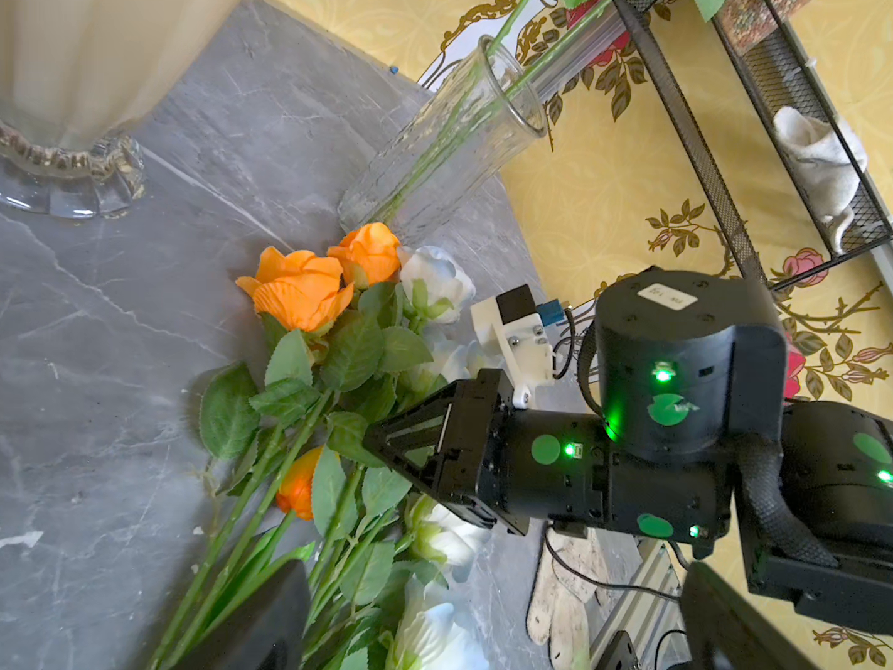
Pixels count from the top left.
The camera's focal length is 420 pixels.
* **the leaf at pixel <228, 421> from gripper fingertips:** 9 in
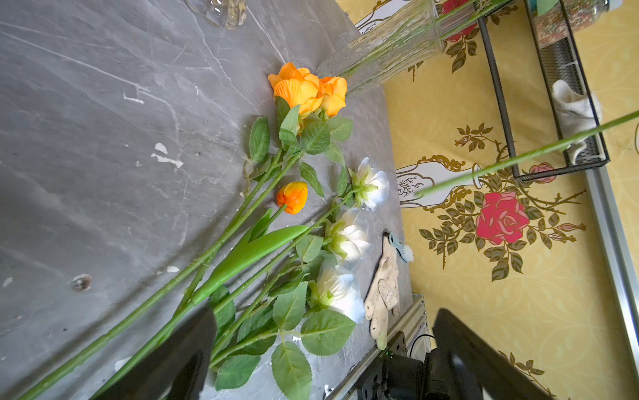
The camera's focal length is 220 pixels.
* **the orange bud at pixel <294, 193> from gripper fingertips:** 7 in
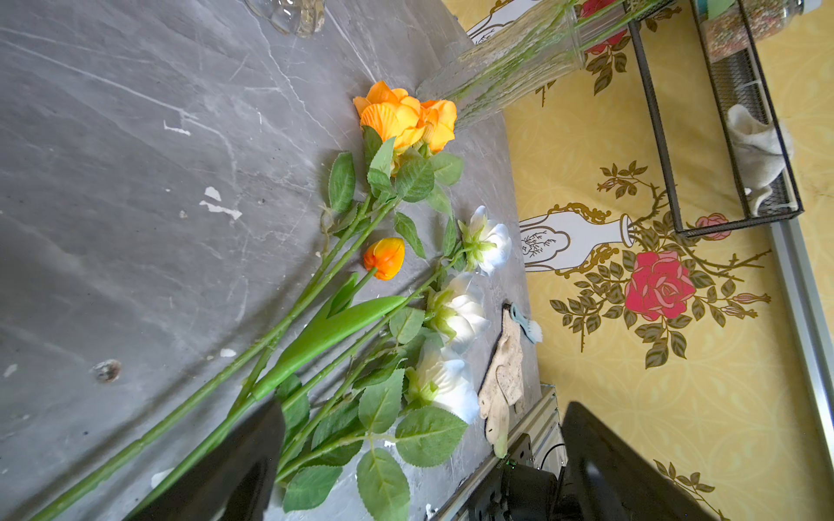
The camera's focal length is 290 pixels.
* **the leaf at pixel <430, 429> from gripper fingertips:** 6 in
